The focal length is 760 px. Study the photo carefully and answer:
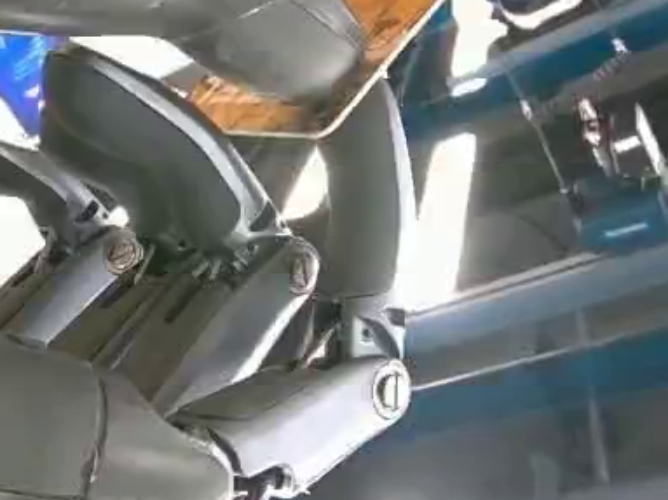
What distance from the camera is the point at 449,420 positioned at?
8.013 feet

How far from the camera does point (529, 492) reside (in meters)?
2.156

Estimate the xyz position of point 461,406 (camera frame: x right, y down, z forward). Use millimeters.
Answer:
(402, 494, 2393)

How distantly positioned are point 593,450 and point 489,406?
0.345 meters

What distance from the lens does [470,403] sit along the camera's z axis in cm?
237.4

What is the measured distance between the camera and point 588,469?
2098 millimetres

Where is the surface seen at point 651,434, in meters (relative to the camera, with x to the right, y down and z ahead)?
(0.870, 0.506, 2.064)

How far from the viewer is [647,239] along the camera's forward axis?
2.164m

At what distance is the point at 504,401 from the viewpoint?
233.1 cm

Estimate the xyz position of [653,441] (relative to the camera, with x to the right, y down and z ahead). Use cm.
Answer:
(86.6, 52.0, 204.4)

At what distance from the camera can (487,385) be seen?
7.626 feet

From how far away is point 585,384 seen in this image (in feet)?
7.240

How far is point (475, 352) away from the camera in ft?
8.621
